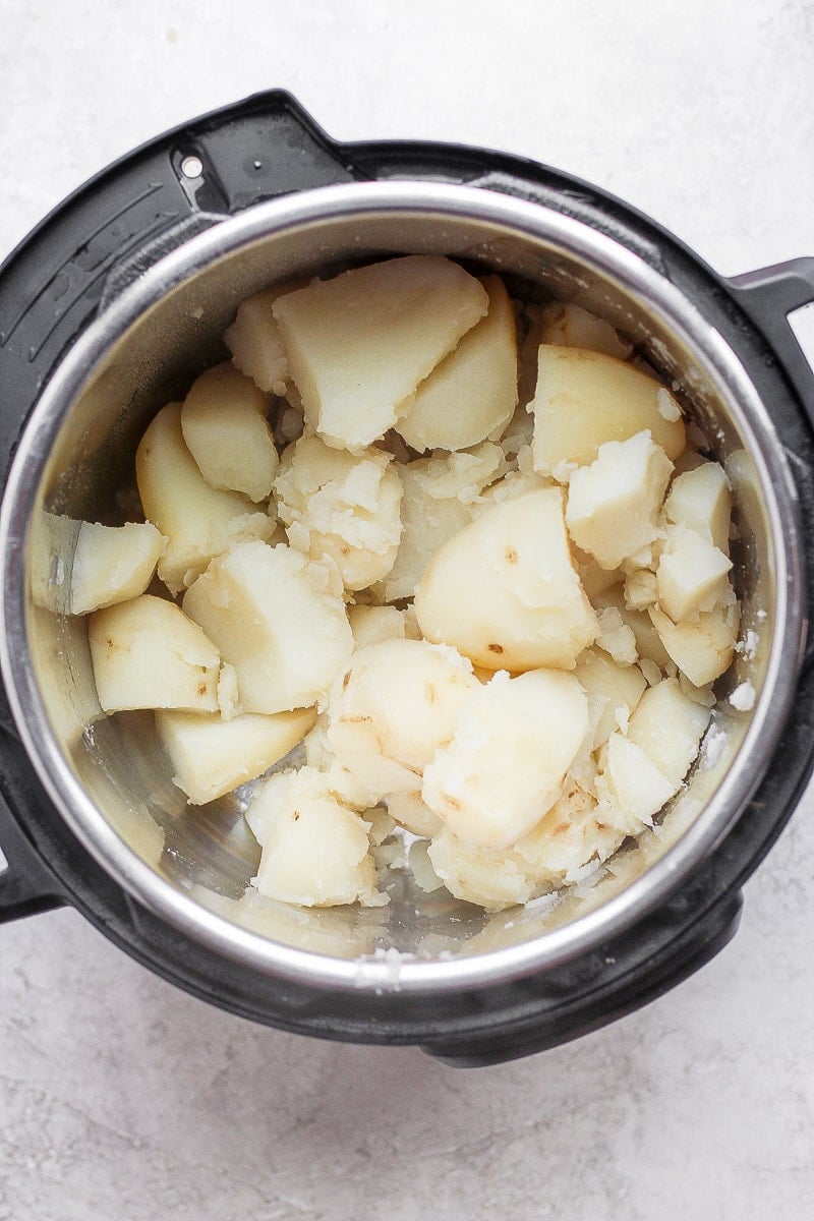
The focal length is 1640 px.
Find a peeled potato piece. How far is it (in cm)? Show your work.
Location: (373, 340)
Edges: (303, 401), (461, 269)
Span in the image = sqrt((461 - 303)^2 + (401 - 269)^2) = 206 px
Real span ≈ 7.0 cm
Distance from the camera = focal length * real span / span in the image = 1640 * 7.0 / 206 = 55.7 cm
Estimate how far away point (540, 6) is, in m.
0.636
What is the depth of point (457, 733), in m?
0.549
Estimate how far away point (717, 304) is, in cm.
52.1
